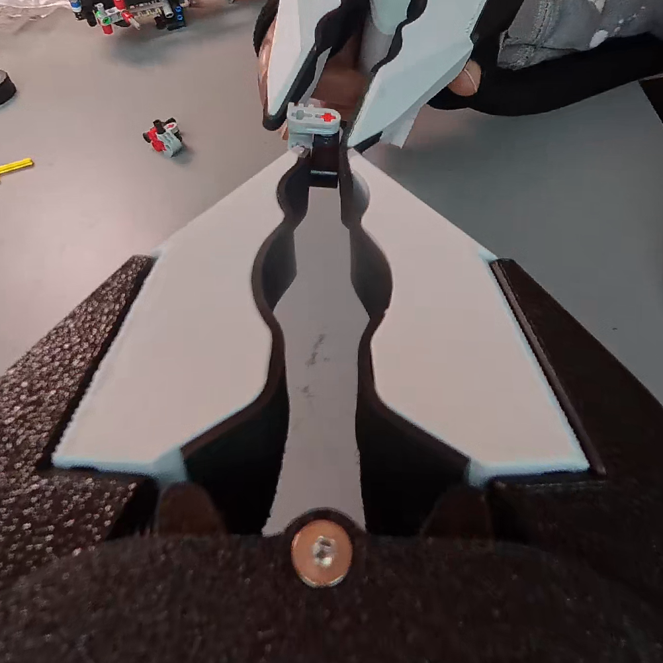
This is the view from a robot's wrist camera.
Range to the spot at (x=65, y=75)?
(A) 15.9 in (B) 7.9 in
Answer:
A
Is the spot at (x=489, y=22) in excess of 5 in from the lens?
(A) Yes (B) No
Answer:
A
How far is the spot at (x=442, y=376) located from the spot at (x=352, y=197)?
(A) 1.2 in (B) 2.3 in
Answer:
B
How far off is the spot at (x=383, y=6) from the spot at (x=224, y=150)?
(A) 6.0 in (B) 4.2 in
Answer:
A
